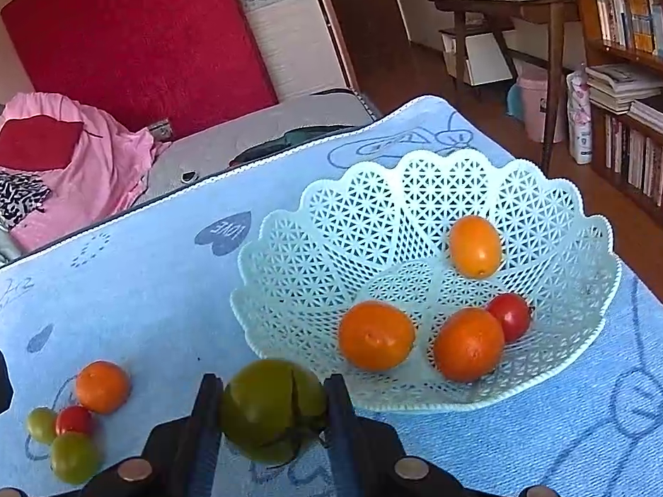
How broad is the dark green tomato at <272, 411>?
1.1 in

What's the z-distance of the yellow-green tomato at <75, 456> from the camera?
9.2 in

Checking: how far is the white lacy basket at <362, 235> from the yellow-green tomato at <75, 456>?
9.6 in

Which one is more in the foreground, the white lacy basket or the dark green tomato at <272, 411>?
The dark green tomato

